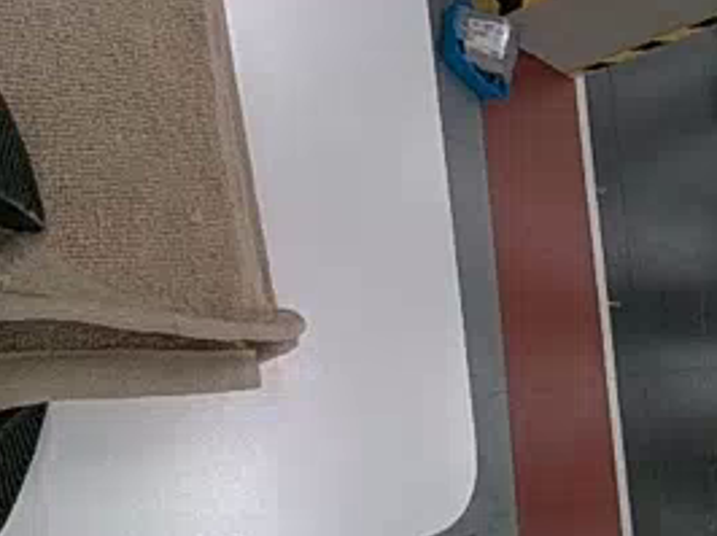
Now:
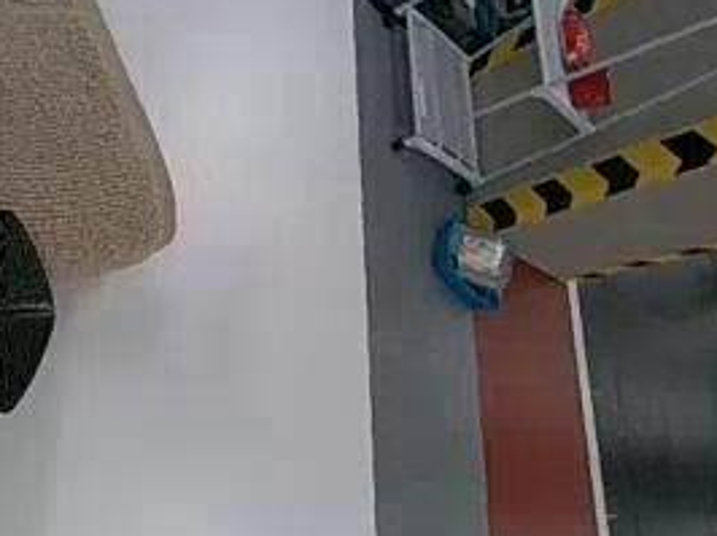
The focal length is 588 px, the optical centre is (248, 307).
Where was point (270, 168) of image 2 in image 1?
out of view
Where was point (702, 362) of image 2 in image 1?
[707, 167]
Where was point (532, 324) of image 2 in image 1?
[539, 118]
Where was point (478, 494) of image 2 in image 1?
[488, 274]
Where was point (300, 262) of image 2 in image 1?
out of view
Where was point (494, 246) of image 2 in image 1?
[500, 27]
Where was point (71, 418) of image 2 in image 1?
out of view
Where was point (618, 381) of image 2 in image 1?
[623, 180]
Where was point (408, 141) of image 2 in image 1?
out of view
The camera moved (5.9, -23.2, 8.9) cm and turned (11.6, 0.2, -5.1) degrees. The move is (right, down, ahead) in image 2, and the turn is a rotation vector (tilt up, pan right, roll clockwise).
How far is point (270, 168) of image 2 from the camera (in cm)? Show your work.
Match in image 1: out of view, so can't triangulate
Depth by eye ~ 33.0 cm
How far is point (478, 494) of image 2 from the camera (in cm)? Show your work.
Match in image 1: (488, 274)
Lens distortion: small
Corrected for the turn = (488, 274) rotated by (-11.6, -0.2, 5.1) degrees = (485, 415)
Shift in y = 415 - 494 = -79 px
Pixels from centre = 415 - 307 = 108 px
Depth = (focal length * move down - pixels from centre * move ahead) / shift = (588 * (-23.2) - 108 * 8.9) / (-79) = (-13641.6 - 961.2) / (-79) = -14602.8 / (-79) = 184.8 cm
